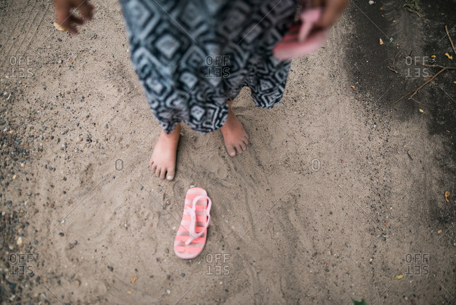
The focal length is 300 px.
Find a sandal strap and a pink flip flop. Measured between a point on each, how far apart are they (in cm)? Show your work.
Sandal strap: at (194, 218), depth ≈ 83.1 cm
Pink flip flop: at (193, 224), depth ≈ 81.9 cm
Difference across the image ≈ 1.5 cm
Depth difference = 83.1 - 81.9 = 1.2 cm
Straight-line distance = √(difference across the image² + depth difference²) = √(1.5² + 1.2²) = 1.9 cm
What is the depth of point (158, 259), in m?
0.82
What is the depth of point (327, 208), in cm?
90.4
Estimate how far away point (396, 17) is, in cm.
118.2
